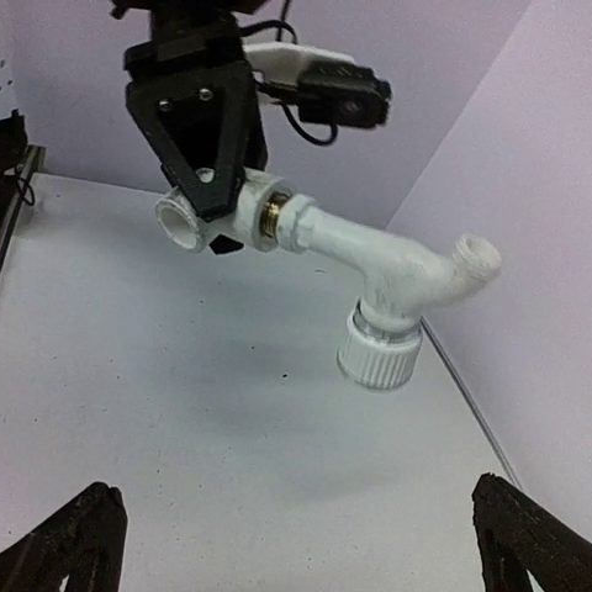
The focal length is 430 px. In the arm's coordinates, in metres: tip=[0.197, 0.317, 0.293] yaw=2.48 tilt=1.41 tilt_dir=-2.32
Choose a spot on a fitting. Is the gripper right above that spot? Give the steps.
Fitting: pixel (197, 225)
Where the gripper would land: below the picture
Error right in the picture ≈ -0.046 m
Error up in the picture ≈ 0.125 m
Picture right, in the arm's axes = (cos(yaw), sin(yaw)) = (cos(2.48), sin(2.48)) = (-0.789, 0.614)
Picture up, in the arm's axes = (-sin(yaw), cos(yaw)) = (-0.614, -0.789)
Move = error right × picture right + error up × picture up = -0.046 × (-0.789, 0.614) + 0.125 × (-0.614, -0.789) = (-0.040, -0.127) m
Target = tip + move = (0.197, 0.317) + (-0.040, -0.127) = (0.157, 0.190) m
Distance to move = √((-0.040)² + (-0.127)²) = 0.133 m
Lined up (within 0.02 m)? 0.133 ≥ 0.02, so no
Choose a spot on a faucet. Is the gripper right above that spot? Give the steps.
Faucet: pixel (394, 265)
Where the gripper would land: below the picture
Error right in the picture ≈ 0.029 m
Error up in the picture ≈ 0.092 m
Picture right, in the arm's axes = (cos(yaw), sin(yaw)) = (cos(2.48), sin(2.48)) = (-0.789, 0.614)
Picture up, in the arm's axes = (-sin(yaw), cos(yaw)) = (-0.614, -0.789)
Move = error right × picture right + error up × picture up = 0.029 × (-0.789, 0.614) + 0.092 × (-0.614, -0.789) = (-0.079, -0.055) m
Target = tip + move = (0.197, 0.317) + (-0.079, -0.055) = (0.118, 0.262) m
Distance to move = √((-0.079)² + (-0.055)²) = 0.096 m
Lined up (within 0.02 m)? 0.096 ≥ 0.02, so no
